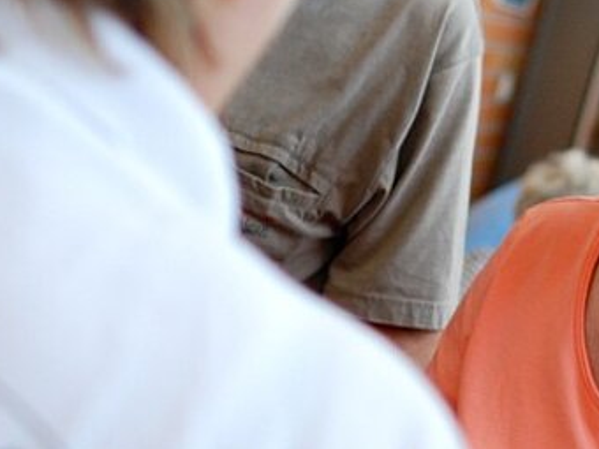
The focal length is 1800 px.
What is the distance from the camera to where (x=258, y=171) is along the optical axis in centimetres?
211

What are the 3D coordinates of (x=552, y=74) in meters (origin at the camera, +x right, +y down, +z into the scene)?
(0.75, -0.45, 5.36)

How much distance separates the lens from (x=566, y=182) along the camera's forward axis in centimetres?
375

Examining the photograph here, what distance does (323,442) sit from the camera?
78 cm

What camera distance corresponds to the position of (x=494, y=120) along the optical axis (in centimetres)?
529

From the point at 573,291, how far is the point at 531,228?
4.9 inches

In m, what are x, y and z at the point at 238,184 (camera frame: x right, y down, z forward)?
(-0.07, -0.05, 2.13)

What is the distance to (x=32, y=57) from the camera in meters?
0.80

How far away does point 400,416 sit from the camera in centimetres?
79

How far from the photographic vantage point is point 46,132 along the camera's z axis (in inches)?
30.8

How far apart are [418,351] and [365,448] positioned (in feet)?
4.89

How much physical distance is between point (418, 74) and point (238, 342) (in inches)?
52.1

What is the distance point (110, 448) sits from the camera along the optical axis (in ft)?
2.53

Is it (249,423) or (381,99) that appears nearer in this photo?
(249,423)

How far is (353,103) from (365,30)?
84mm

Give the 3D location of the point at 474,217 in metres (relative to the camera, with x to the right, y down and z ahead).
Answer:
(0.47, -0.02, 4.84)

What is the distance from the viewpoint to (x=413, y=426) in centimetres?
80

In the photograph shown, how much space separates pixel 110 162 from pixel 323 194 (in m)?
1.33

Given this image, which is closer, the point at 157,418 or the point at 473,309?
the point at 157,418

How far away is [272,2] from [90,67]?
0.34 ft

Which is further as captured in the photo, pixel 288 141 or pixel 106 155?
pixel 288 141
